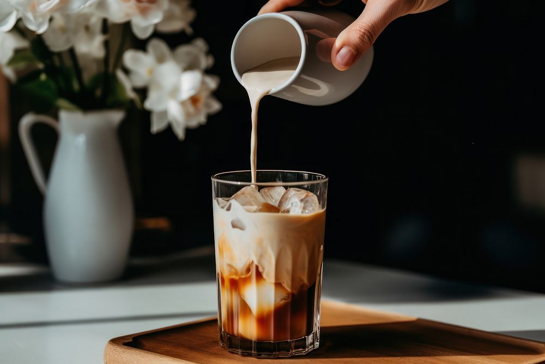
<question>From the camera, how far is the ice cube seen at x=263, y=296 (centimeters)?</question>
<answer>68.8 cm</answer>
<question>What's the physical length of the white ceramic pitcher seen at x=84, y=195 (centimeters)?</question>
<answer>15.5 cm</answer>
<question>How long is the milk stream (centimeters)?</question>
<answer>9.0 cm</answer>
<question>The rim of glass: how long (centimeters)?</question>
<answer>8.2 cm</answer>
<question>Checking: how far is the milk stream from my camera right now (centimeters)?</question>
<answer>72.5 cm</answer>
<question>Any idea how far the milk stream seen at x=261, y=88 is from the ice cube seen at x=263, y=296 (centimeters)?</question>
<answer>14.9 cm</answer>
